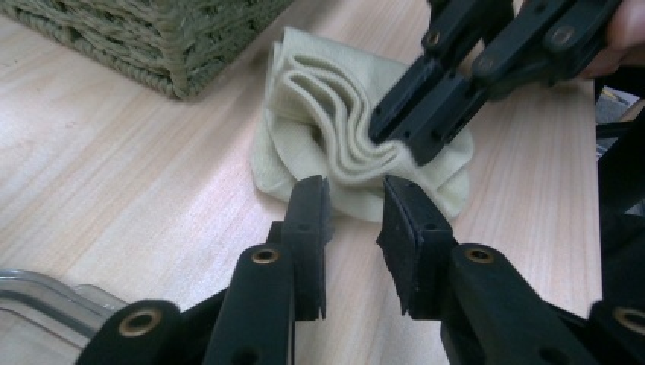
From the camera's viewpoint, the closer of the spot at column 478, row 254 and the spot at column 29, row 149 is the spot at column 478, row 254.
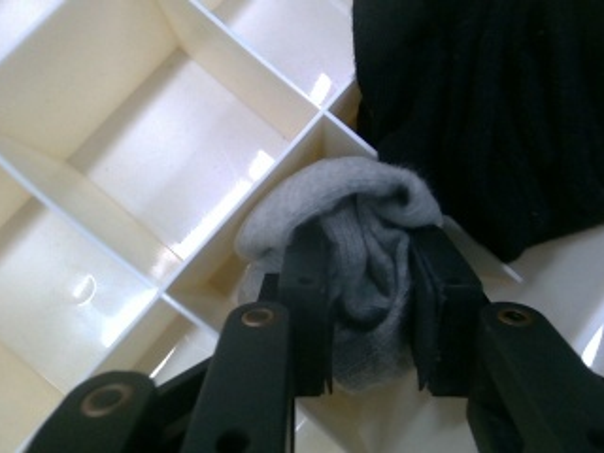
From the camera's viewpoint, the closer of the spot at column 601, row 272 and the spot at column 178, row 214 is the spot at column 601, row 272.
